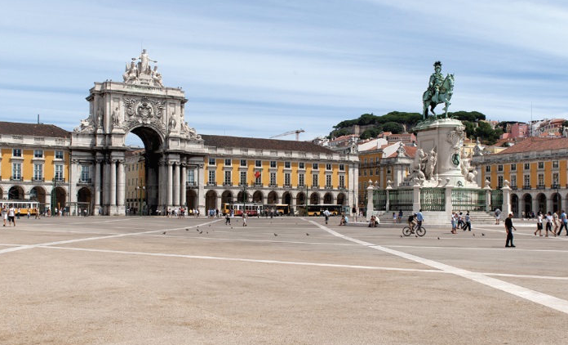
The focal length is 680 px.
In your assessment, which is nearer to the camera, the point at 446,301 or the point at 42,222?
the point at 446,301

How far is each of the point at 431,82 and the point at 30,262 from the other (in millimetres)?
35563

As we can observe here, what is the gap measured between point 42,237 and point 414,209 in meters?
23.7

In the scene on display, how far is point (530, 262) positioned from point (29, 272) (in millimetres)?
12470

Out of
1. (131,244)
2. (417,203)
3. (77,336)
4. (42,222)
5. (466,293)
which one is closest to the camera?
(77,336)

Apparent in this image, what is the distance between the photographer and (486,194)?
46.8 metres

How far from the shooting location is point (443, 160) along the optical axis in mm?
45347

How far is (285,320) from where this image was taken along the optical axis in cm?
926

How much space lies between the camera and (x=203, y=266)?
1649 cm

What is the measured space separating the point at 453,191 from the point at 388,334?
36.8 m

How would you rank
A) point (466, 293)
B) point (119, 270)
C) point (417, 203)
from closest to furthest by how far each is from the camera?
1. point (466, 293)
2. point (119, 270)
3. point (417, 203)

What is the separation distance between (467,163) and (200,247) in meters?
27.7

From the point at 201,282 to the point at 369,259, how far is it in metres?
6.81

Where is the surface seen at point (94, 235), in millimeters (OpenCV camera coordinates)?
(-8819, 2943, 31133)

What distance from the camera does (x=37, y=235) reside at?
103 feet

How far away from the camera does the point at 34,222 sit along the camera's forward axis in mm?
53042

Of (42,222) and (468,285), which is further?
(42,222)

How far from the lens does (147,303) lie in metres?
10.6

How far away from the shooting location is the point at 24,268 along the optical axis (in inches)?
607

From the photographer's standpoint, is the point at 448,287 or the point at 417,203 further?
the point at 417,203

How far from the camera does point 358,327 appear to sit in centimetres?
886

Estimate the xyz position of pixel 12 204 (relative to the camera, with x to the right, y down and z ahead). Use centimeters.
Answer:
(-3109, 370, 7637)

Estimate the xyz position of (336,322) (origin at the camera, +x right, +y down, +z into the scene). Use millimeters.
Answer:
(709, 2025, 9185)
